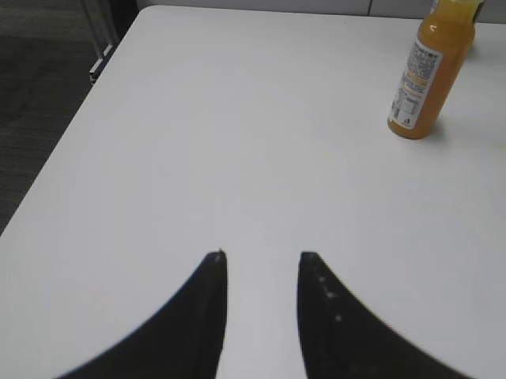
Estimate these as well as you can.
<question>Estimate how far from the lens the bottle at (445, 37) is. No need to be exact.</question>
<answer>15 inches.</answer>
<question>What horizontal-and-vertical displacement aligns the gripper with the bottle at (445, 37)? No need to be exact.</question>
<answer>7 inches to the right, then 3 inches up.</answer>
